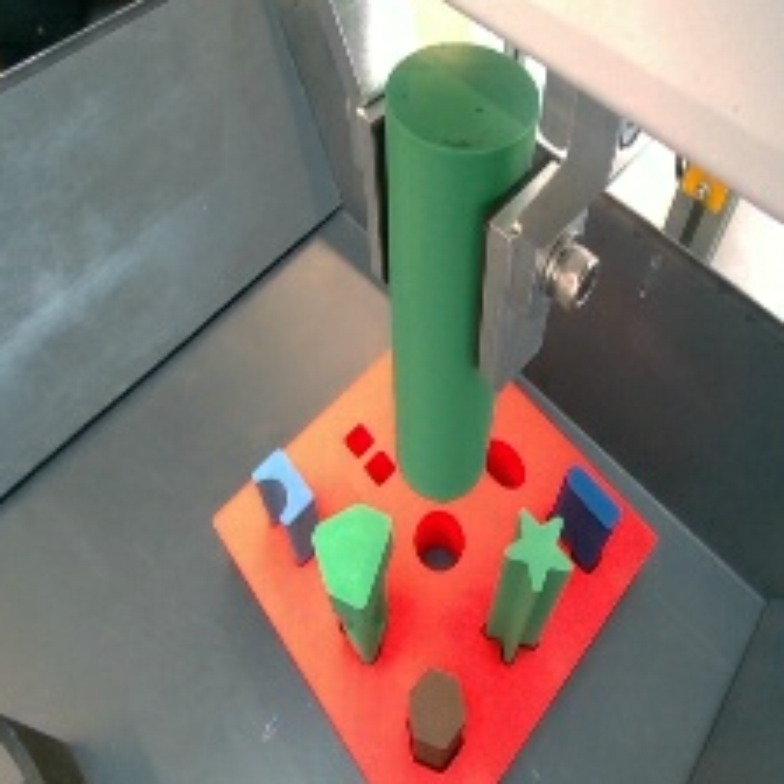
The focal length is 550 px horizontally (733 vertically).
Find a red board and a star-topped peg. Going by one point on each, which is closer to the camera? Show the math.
Red board: at (435, 617), depth ≈ 36.8 cm
Star-topped peg: at (537, 572), depth ≈ 27.7 cm
Compare the depths: 27.7 < 36.8
Answer: star-topped peg
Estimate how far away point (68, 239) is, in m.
0.471
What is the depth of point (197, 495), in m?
0.458
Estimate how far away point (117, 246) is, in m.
0.490
